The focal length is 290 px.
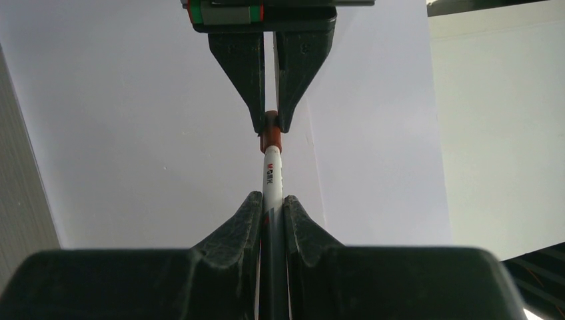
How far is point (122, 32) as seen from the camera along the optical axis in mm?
612

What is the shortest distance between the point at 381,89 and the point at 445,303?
0.77 meters

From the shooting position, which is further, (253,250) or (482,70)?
(482,70)

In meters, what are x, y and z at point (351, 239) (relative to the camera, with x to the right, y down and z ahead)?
(0.190, 0.200, 0.756)

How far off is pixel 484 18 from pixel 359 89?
1.447 ft

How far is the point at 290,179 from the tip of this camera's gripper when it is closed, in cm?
56.2

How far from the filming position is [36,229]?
0.53 metres

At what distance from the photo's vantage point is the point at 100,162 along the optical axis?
62.9 cm

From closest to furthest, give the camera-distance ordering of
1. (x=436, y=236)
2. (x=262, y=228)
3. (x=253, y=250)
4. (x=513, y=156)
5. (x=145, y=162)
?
(x=253, y=250) < (x=262, y=228) < (x=145, y=162) < (x=436, y=236) < (x=513, y=156)

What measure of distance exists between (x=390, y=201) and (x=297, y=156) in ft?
0.93

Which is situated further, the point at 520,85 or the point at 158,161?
the point at 520,85

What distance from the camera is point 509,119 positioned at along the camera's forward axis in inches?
33.34

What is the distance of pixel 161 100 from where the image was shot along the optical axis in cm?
64.0

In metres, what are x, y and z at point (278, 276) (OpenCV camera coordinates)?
(0.000, 0.039, 0.099)

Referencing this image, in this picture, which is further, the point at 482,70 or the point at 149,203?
the point at 482,70

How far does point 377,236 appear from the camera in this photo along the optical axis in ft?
2.52

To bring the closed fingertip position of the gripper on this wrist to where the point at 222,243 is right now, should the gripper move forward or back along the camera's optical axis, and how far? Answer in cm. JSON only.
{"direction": "back", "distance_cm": 6.8}

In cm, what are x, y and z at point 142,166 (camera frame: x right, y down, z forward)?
(-30.8, 0.6, 64.6)

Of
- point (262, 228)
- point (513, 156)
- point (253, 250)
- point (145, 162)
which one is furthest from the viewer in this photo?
point (513, 156)

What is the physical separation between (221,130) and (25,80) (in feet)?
1.34

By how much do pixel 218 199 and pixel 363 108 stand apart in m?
0.42

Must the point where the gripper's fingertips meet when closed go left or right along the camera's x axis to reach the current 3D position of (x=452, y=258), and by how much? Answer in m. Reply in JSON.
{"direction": "right", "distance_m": 0.023}

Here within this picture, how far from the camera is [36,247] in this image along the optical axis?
52.1 cm

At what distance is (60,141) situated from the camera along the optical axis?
0.61 m

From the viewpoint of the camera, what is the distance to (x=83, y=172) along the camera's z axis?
62.4 centimetres

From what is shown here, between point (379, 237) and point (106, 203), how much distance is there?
2.221 ft

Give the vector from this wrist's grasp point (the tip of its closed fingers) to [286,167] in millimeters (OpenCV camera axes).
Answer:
(22, -10, 556)
